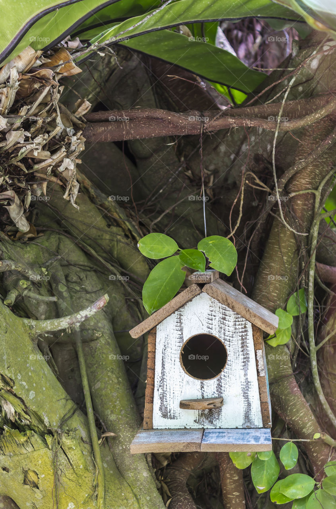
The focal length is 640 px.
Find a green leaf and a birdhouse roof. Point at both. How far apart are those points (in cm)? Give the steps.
Green leaf: at (197, 58), depth ≈ 87.2 cm
Birdhouse roof: at (220, 296), depth ≈ 65.3 cm
Offset in the image plane ≈ 31.0 cm
Depth offset = 87.2 - 65.3 = 21.9 cm
Total distance = √(offset in the image plane² + depth offset²) = √(31.0² + 21.9²) = 38.0 cm
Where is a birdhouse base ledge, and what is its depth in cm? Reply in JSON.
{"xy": [201, 441], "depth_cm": 62.5}
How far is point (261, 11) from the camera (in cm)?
76.7
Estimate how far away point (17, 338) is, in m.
0.701
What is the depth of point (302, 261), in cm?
86.6
